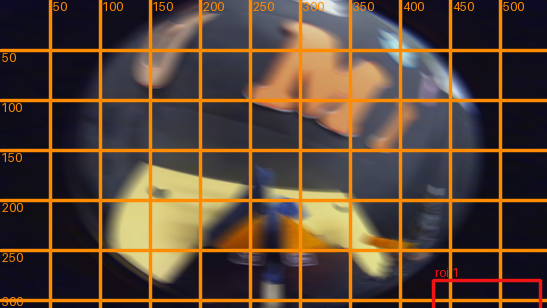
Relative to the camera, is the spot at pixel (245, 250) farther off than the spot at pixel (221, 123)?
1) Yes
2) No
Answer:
2
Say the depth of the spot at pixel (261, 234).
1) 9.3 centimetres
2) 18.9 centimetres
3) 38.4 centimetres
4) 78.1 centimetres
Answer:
1
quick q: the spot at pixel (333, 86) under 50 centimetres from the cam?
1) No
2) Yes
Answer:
2
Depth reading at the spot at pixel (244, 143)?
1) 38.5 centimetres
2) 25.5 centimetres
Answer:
1
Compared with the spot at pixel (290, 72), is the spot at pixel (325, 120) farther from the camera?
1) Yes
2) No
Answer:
1
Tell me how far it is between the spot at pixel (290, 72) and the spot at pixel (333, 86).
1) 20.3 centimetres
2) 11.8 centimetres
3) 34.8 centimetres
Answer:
2
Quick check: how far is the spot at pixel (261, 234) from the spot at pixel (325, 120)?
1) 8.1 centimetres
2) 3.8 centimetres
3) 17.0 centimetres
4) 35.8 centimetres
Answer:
4
